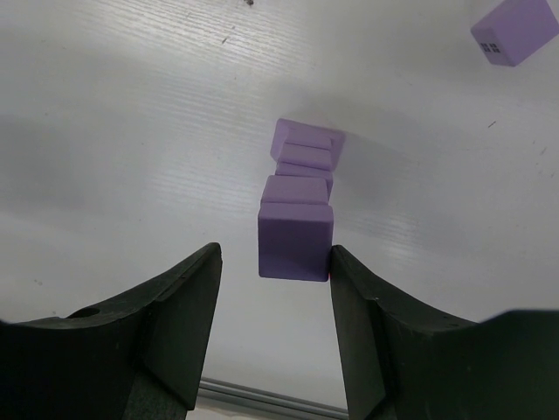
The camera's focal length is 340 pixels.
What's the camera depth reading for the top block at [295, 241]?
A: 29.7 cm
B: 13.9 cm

B

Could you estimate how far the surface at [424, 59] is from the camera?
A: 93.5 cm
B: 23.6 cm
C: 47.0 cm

B

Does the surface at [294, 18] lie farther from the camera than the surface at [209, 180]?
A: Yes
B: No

B

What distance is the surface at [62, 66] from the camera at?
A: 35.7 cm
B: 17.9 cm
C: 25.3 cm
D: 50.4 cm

C

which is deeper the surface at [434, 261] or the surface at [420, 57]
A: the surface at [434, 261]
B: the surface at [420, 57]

A

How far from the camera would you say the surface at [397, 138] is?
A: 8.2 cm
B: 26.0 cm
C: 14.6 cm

B

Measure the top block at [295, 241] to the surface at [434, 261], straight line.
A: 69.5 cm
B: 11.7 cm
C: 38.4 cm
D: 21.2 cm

D

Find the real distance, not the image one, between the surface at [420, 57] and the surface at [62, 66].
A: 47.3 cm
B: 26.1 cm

B

